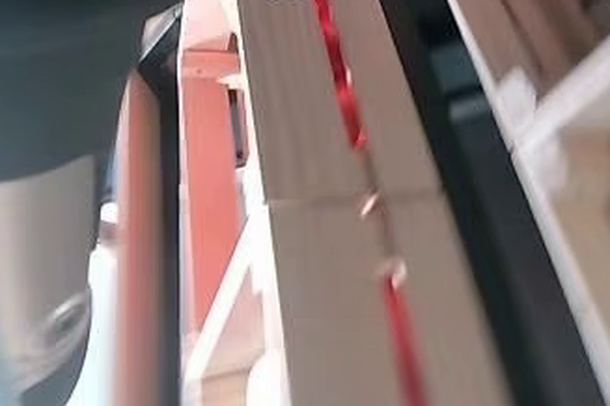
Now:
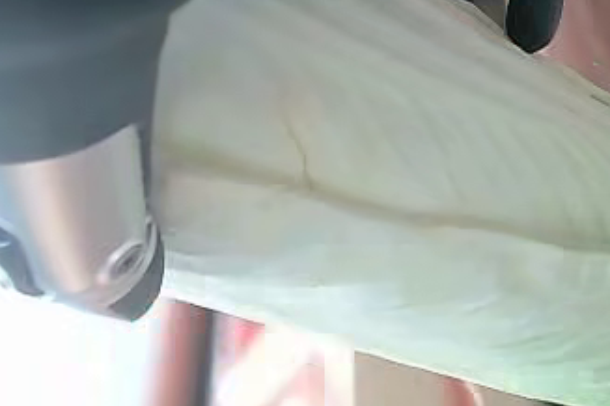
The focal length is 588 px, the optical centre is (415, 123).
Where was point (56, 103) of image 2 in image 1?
on the gripper
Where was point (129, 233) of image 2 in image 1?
on the gripper
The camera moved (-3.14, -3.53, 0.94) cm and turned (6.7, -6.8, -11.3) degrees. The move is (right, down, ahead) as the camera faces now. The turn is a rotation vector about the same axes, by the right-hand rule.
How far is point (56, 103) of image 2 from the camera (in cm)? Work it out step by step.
Match in image 1: it moves with the camera, so can't triangulate
Estimated depth ≈ 6.5 cm
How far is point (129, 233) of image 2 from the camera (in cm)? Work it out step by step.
Match in image 1: it moves with the camera, so can't triangulate
Estimated depth ≈ 8.5 cm
